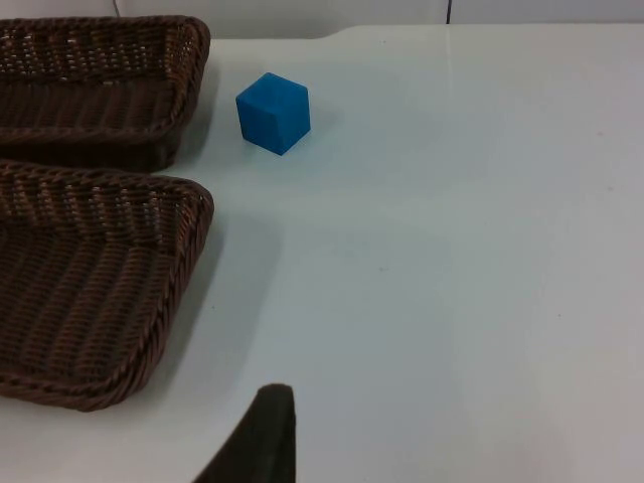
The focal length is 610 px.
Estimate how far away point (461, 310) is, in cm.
46.0
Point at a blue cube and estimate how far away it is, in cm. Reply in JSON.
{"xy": [273, 113], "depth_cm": 55.2}
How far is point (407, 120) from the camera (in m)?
0.611
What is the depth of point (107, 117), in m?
0.611
